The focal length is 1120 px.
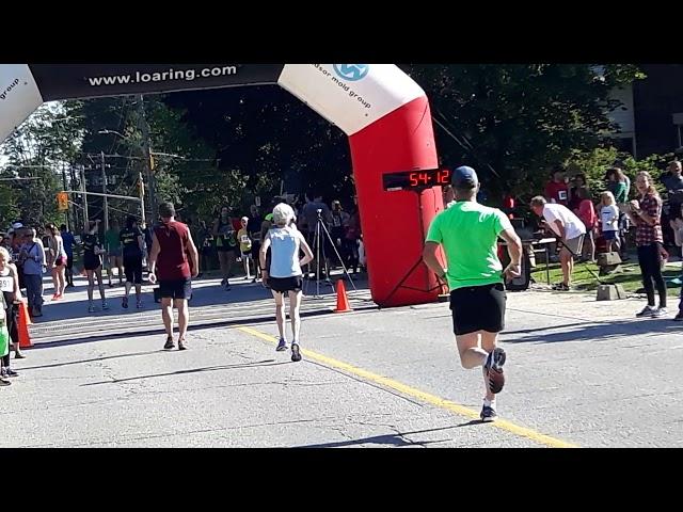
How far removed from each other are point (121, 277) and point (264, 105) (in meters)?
7.42

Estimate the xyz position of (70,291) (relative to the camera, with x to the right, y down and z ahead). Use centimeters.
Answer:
(-803, 106, 3319)

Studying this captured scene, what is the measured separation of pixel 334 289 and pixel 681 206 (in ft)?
32.8

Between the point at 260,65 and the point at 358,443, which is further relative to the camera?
the point at 260,65

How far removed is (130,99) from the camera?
258 ft

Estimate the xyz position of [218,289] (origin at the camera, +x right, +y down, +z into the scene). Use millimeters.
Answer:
(-2992, 816, 27125)

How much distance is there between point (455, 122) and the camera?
2598cm

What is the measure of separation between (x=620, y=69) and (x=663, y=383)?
57.0 feet

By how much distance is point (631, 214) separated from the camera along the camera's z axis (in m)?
14.3

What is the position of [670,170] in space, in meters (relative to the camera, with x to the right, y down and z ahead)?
(5.31, -1.38, 18.02)

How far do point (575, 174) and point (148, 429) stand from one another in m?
18.8

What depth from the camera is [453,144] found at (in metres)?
25.9

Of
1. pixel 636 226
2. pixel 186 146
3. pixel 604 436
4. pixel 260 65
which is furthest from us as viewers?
pixel 186 146

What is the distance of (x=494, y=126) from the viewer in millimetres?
25984

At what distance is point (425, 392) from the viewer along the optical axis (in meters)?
10.2

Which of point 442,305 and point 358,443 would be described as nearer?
point 358,443

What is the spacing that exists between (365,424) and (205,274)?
28491 millimetres

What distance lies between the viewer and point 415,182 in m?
18.0

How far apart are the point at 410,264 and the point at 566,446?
11030mm

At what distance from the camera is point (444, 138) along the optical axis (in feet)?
85.1

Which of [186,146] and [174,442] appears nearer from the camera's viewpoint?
[174,442]

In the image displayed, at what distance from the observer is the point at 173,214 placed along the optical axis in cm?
1481

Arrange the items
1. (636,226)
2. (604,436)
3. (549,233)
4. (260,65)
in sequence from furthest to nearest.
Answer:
(549,233) > (260,65) > (636,226) > (604,436)
